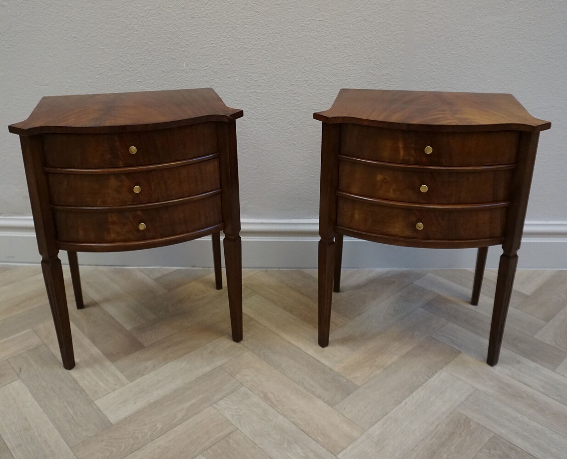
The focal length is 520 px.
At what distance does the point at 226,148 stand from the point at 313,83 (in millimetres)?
558

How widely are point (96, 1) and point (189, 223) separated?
85 centimetres

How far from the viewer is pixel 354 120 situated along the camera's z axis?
1.25m

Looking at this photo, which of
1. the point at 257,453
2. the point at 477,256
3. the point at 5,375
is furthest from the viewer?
the point at 477,256

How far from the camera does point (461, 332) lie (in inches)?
64.0

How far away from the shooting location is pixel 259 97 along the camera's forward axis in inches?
70.1

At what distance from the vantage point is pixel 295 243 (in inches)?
77.6

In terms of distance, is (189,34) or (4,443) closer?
(4,443)

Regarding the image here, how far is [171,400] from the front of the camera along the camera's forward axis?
1354 mm

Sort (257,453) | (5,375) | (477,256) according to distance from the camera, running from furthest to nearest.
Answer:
1. (477,256)
2. (5,375)
3. (257,453)

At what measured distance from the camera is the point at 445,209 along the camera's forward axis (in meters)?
1.27

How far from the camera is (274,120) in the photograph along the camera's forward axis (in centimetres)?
181

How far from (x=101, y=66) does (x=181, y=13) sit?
33 centimetres

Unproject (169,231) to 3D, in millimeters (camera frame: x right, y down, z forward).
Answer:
(-292, 5, 1344)

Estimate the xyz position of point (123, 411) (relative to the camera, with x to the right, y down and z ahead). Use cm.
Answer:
(-40, 46, 132)

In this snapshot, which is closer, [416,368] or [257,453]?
[257,453]

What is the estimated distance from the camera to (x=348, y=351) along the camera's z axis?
1.54 metres

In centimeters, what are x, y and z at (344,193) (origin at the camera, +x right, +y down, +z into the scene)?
(16, -9, 135)

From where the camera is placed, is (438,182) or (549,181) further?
(549,181)

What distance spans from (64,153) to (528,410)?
1.30 meters

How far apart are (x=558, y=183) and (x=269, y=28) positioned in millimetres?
1164

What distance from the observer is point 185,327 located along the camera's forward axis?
65.5 inches

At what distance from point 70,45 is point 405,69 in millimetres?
1110
